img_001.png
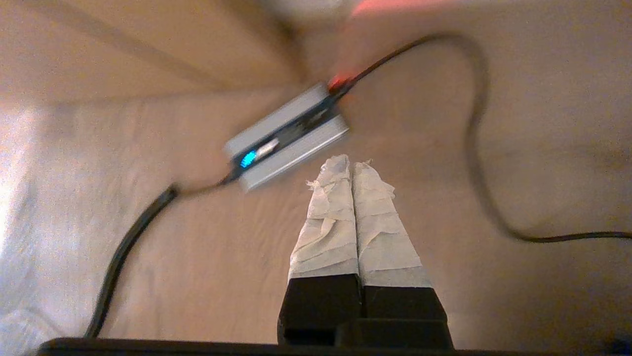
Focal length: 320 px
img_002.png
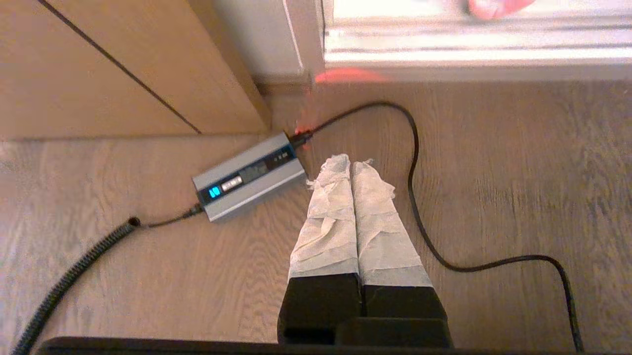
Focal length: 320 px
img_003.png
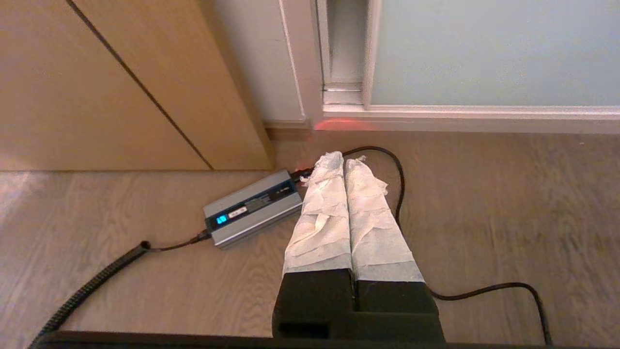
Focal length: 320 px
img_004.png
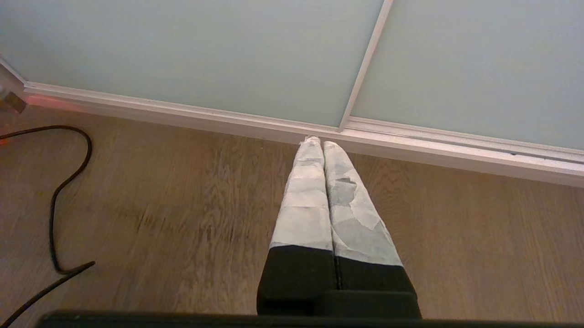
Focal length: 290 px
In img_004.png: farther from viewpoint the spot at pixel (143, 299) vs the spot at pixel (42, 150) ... spot at pixel (42, 150)
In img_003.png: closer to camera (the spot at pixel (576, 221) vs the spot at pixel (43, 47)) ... spot at pixel (43, 47)
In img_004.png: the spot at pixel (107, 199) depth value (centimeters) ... 71.7
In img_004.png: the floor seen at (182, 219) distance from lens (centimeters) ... 70.9
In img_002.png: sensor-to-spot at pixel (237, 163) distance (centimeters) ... 66.6
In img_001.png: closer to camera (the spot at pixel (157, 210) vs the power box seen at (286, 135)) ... power box seen at (286, 135)
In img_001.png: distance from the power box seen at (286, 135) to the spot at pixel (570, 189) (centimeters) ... 49.4
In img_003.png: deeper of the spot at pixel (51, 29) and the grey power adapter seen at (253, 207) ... grey power adapter seen at (253, 207)
